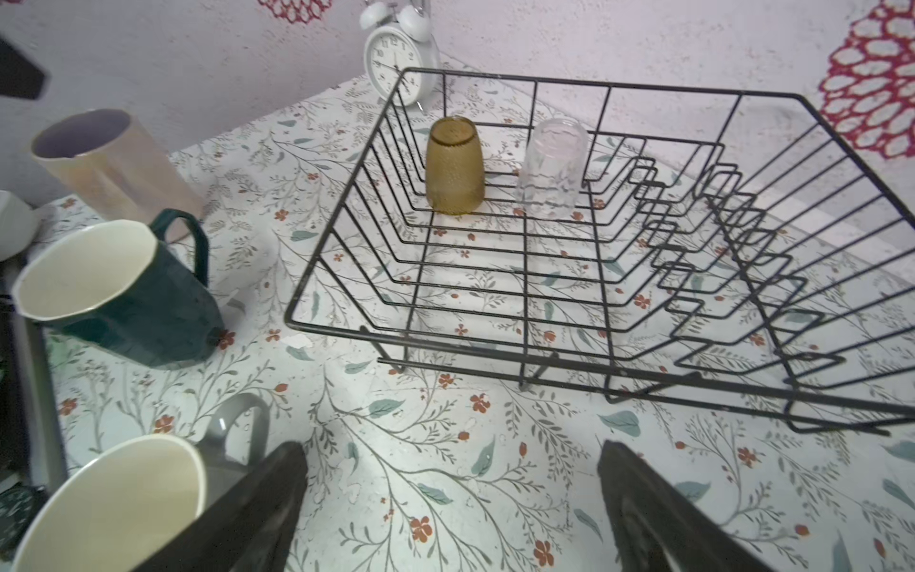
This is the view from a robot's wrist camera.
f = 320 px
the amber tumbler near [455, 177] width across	6.2 cm
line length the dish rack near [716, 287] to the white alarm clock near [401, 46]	51.3 cm
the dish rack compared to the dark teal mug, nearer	the dark teal mug
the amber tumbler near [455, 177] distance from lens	34.6 cm
